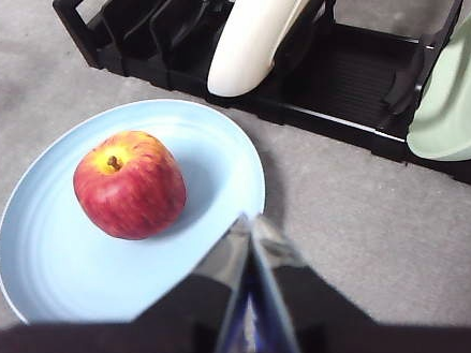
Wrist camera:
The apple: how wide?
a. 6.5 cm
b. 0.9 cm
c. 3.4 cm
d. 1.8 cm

a

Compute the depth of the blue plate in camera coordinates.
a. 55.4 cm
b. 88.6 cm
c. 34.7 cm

c

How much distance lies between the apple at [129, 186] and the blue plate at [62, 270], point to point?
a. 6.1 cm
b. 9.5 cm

b

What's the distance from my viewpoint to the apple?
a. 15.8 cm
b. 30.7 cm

b

